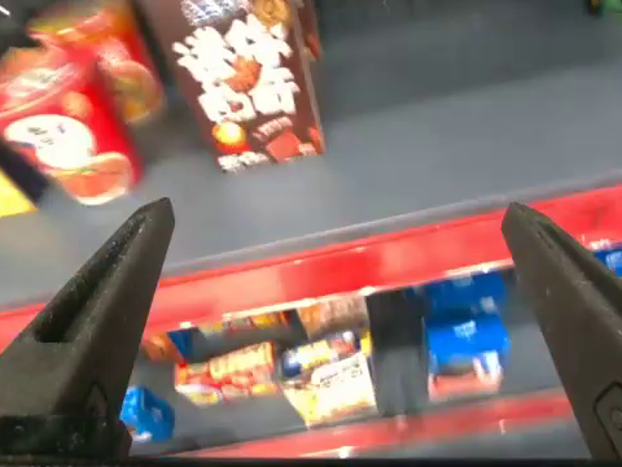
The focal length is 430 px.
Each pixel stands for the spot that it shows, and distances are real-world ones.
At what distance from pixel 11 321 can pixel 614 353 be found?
0.358 m

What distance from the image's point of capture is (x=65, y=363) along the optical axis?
0.231 ft

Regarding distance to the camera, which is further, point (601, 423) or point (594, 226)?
point (594, 226)

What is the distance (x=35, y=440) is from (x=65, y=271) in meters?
0.281

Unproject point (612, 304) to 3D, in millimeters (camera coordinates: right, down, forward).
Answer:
(62, 15, 87)

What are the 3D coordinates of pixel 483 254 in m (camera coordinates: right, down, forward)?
(0.117, 0.014, 0.286)

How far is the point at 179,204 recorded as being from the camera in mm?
327

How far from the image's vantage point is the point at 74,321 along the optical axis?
80 mm

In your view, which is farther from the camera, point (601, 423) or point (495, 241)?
point (495, 241)

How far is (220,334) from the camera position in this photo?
2.182 ft

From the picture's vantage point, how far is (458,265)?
0.955ft

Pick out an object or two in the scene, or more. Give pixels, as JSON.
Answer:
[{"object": "brown box", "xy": [246, 71]}]

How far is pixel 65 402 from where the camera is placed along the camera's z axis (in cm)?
6.6

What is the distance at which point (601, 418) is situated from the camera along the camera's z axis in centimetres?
8.2

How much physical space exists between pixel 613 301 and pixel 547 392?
0.595 metres

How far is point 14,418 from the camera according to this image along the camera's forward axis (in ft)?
0.199

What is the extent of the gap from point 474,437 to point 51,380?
61.4 centimetres
